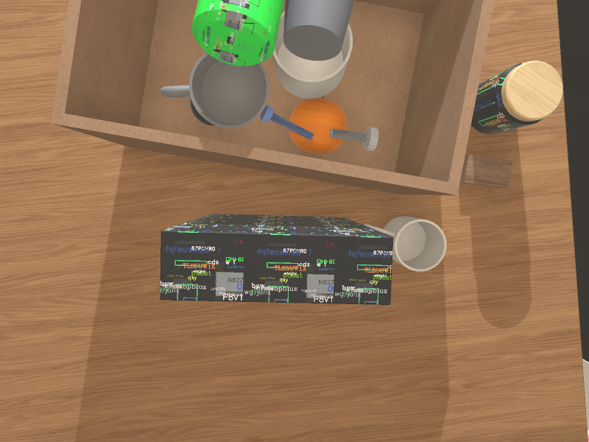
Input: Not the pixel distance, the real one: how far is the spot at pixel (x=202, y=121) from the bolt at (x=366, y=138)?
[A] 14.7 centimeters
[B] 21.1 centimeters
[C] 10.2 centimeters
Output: [B] 21.1 centimeters
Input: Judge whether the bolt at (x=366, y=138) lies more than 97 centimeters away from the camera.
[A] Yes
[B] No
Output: [B] No
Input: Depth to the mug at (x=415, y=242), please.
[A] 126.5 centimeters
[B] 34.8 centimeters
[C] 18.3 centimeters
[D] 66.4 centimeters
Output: [D] 66.4 centimeters
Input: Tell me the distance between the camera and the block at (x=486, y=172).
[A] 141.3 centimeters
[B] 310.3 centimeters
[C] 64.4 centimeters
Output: [C] 64.4 centimeters
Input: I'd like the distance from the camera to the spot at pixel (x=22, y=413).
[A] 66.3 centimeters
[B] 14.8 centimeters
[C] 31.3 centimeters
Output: [A] 66.3 centimeters
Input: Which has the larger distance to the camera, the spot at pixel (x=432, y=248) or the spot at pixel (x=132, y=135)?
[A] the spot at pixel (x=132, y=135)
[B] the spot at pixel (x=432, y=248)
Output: [B] the spot at pixel (x=432, y=248)
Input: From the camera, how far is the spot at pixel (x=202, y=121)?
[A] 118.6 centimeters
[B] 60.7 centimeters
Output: [B] 60.7 centimeters
